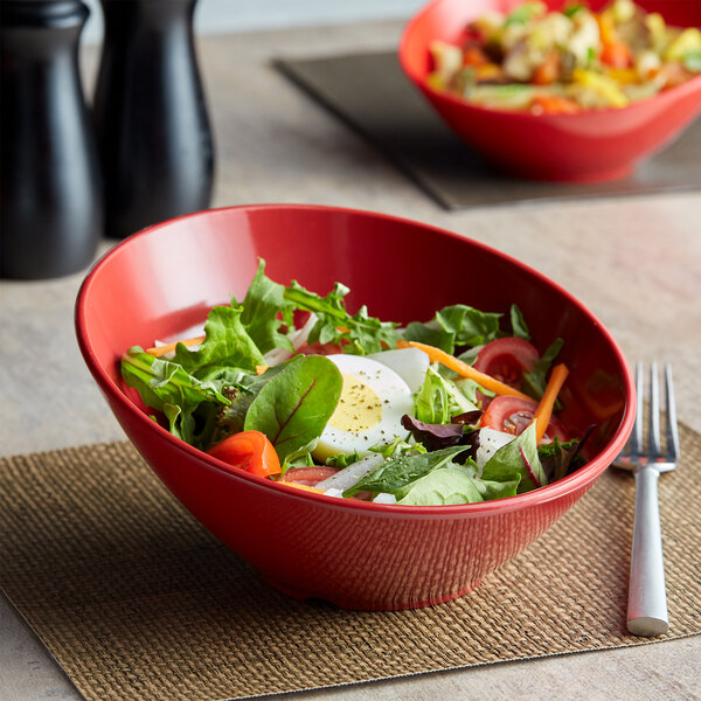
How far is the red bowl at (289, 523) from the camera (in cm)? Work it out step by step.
Endpoints: (103, 397), (637, 400)
True size ≈ 24.9 cm
Size in the image = sqrt((637 - 103)^2 + (400 - 397)^2) = 534 px
Focal length ≈ 2820 px
Depth = focal length * true size / size in the image = 2820 * 24.9 / 534 = 131.5 cm
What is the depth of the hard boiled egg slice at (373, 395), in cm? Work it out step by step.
Endpoints: (361, 357), (361, 454)
True size ≈ 4.5 cm
Size in the image = 454 - 357 = 97 px
Depth = focal length * true size / size in the image = 2820 * 4.5 / 97 = 130.8 cm
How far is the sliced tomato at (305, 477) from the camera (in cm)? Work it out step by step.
Endpoints: (282, 475), (332, 475)
True size ≈ 2.3 cm
Size in the image = 332 - 282 = 50 px
Depth = focal length * true size / size in the image = 2820 * 2.3 / 50 = 129.7 cm
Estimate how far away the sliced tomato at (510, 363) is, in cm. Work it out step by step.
Endpoints: (483, 346), (530, 369)
True size ≈ 2.5 cm
Size in the image = sqrt((530 - 483)^2 + (369 - 346)^2) = 52 px
Depth = focal length * true size / size in the image = 2820 * 2.5 / 52 = 135.6 cm
